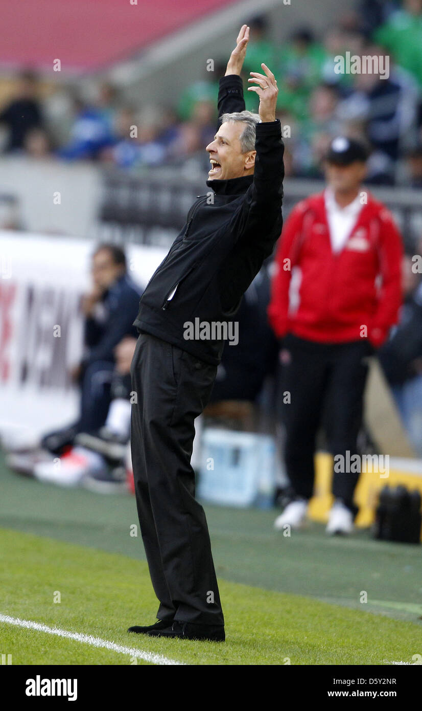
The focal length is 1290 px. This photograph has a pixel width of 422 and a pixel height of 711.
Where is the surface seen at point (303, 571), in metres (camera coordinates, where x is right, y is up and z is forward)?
(0.52, -1.21, 7.24)

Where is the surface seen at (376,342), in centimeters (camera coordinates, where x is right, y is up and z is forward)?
(110, 9, 859)

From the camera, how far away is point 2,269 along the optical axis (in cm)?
1249

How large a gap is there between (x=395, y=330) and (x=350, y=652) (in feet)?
19.2

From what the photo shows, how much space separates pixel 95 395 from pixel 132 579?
13.8 feet

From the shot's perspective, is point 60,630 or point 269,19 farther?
point 269,19

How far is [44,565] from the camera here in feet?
22.2

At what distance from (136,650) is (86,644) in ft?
0.70

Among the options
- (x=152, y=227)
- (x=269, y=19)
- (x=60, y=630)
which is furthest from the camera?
(x=269, y=19)

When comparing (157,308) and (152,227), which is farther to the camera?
(152,227)

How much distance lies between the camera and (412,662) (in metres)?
4.87

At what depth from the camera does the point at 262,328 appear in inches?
397

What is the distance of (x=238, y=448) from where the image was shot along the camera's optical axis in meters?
10.4

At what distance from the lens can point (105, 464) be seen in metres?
10.6

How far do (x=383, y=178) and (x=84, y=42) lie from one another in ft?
33.3

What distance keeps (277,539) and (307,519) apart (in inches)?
38.4

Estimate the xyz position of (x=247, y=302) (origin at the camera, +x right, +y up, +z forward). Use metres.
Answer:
(0.28, 0.42, 10.04)

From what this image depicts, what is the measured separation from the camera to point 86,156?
18359 millimetres

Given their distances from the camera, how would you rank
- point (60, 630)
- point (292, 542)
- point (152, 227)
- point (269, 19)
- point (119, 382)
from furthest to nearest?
point (269, 19), point (152, 227), point (119, 382), point (292, 542), point (60, 630)

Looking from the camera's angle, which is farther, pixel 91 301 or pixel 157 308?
pixel 91 301

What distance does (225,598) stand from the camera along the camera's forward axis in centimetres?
623

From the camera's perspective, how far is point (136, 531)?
8.28 meters

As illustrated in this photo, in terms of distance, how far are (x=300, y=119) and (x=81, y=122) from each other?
419 cm
